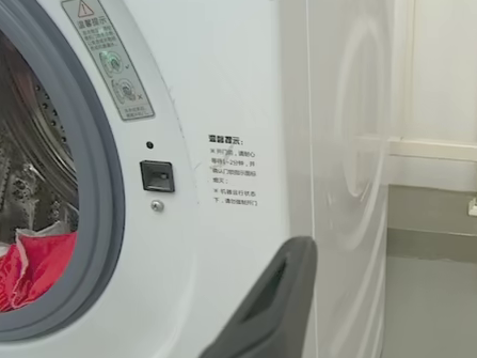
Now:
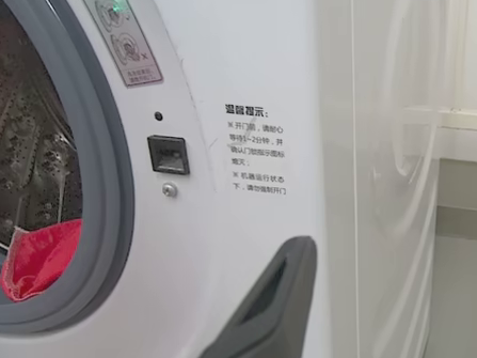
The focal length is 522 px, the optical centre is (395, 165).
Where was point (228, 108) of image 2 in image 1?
[211, 137]
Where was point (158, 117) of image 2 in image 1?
[149, 145]
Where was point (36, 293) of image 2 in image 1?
[32, 300]
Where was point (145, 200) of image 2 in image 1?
[135, 215]
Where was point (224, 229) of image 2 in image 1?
[204, 236]
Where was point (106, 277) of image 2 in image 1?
[95, 284]
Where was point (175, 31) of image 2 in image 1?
[169, 77]
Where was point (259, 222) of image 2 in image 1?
[236, 230]
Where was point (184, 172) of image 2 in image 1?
[170, 190]
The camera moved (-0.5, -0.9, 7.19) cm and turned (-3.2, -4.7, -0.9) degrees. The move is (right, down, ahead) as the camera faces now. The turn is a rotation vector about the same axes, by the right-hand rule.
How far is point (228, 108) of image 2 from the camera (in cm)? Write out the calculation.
Same point in image 1: (211, 137)
Lens distortion: small
Corrected for the turn = (211, 137) rotated by (3.2, 4.7, 0.9) degrees = (258, 106)
Parallax in x = 258 - 228 = 30 px
Pixels from centre = 258 - 395 = -137 px
Depth = (focal length * move right - pixels from centre * move ahead) / parallax = (522 * (-0.5) - (-137) * 7.19) / 30 = (-261 - (-985.03)) / 30 = 724.03 / 30 = 24.1 cm
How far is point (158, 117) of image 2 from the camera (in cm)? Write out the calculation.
Same point in image 1: (149, 145)
Lens distortion: small
Corrected for the turn = (149, 145) rotated by (3.2, 4.7, 0.9) degrees = (199, 113)
Parallax in x = 199 - 158 = 41 px
Pixels from centre = 199 - 395 = -196 px
Depth = (focal length * move right - pixels from centre * move ahead) / parallax = (522 * (-0.5) - (-196) * 7.19) / 41 = (-261 - (-1409.24)) / 41 = 1148.24 / 41 = 28.0 cm
